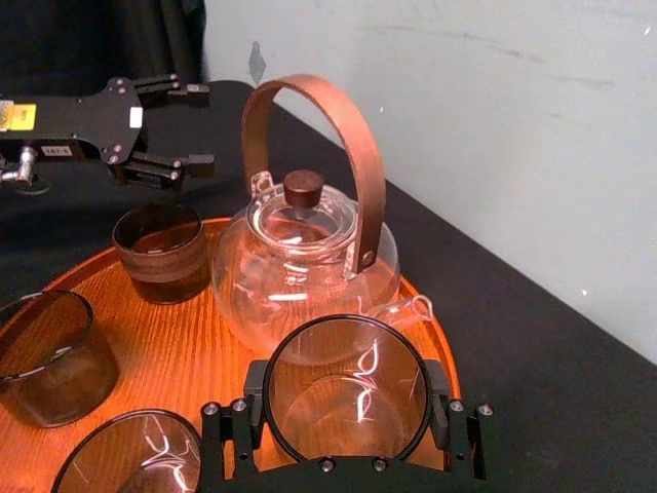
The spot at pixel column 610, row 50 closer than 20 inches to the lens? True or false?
True.

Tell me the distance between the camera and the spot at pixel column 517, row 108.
13.6 inches.

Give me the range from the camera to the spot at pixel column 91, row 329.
9.6 inches.

